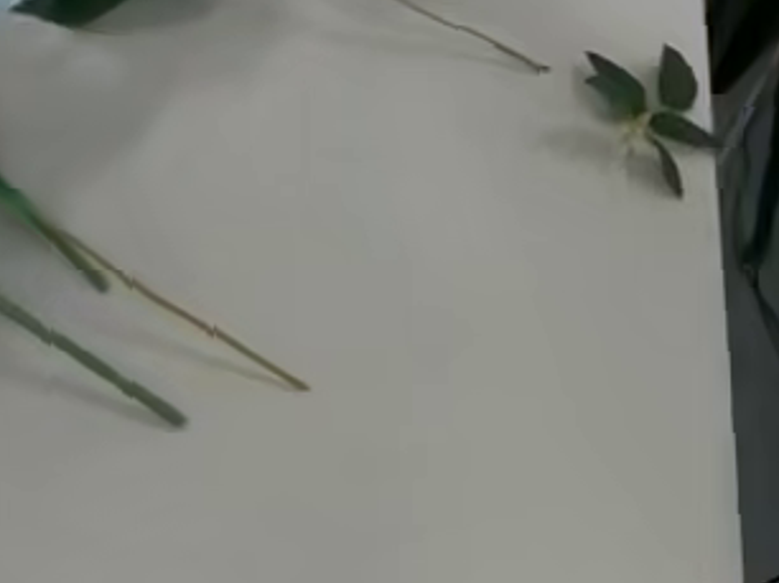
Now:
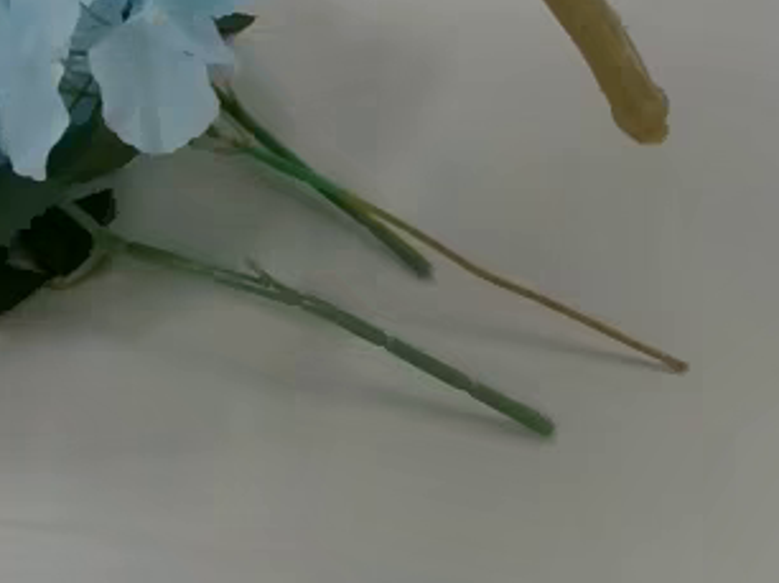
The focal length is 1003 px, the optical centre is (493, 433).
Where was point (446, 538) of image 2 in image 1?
[77, 498]
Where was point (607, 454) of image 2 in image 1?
[226, 447]
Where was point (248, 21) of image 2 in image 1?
out of view
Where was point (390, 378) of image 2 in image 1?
[53, 368]
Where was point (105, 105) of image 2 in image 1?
out of view
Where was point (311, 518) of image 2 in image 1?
out of view
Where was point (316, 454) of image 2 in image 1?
out of view
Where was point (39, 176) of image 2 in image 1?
out of view
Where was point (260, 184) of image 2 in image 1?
out of view
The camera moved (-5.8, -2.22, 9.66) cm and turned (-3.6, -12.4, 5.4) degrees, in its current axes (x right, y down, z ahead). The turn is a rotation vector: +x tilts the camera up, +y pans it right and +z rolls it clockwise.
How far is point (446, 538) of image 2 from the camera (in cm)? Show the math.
In image 1: (77, 498)
Lens distortion: small
Without the rotation = (77, 498) rotated by (3.6, 12.4, -5.4) degrees = (319, 459)
Parallax in x = 319 − 446 = -127 px
Pixels from centre = 319 − 493 = -174 px
Depth = (focal length × move right − pixels from centre × move ahead) / parallax = (1003 × (-5.8) − (-174) × 9.66) / (-127) = (-5817.4 − (-1680.84)) / (-127) = -4136.56 / (-127) = 32.6 cm
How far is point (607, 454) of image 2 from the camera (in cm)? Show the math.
In image 1: (226, 447)
Lens distortion: small
Without the rotation = (226, 447) rotated by (3.6, 12.4, -5.4) degrees = (448, 399)
Parallax in x = 448 − 607 = -159 px
Pixels from centre = 448 − 493 = -45 px
Depth = (focal length × move right − pixels from centre × move ahead) / parallax = (1003 × (-5.8) − (-45) × 9.66) / (-159) = (-5817.4 − (-434.7)) / (-159) = -5382.7 / (-159) = 33.9 cm
